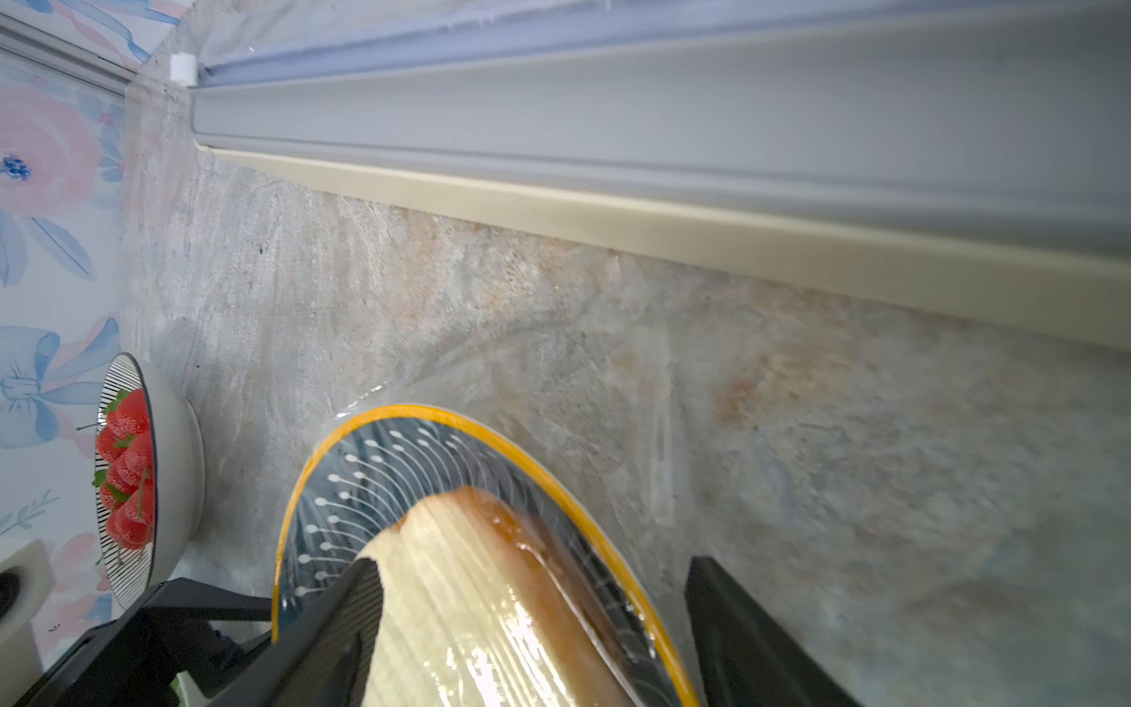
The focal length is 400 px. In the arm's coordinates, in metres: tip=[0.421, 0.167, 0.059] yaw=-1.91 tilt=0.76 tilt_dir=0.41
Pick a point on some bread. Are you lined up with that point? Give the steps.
Bread: pixel (465, 612)
Where the gripper would land if lowered straight down: (618, 522)
Offset right in the image ≈ -0.036 m
Offset up in the image ≈ -0.022 m
Image right, in the arm's axes = (cos(yaw), sin(yaw)) = (cos(-1.91), sin(-1.91)) = (-0.333, -0.943)
Image up, in the arm's axes = (-sin(yaw), cos(yaw)) = (0.943, -0.333)
Move = offset right × image right + offset up × image up = -0.036 × (-0.333, -0.943) + (-0.022) × (0.943, -0.333) = (-0.009, 0.041) m
Goal = tip + move = (0.421, 0.167) + (-0.009, 0.041) = (0.412, 0.208) m
Distance to move = √((-0.009)² + 0.041²) = 0.042 m
Lined up (within 0.02 m)? 0.042 ≥ 0.02, so no
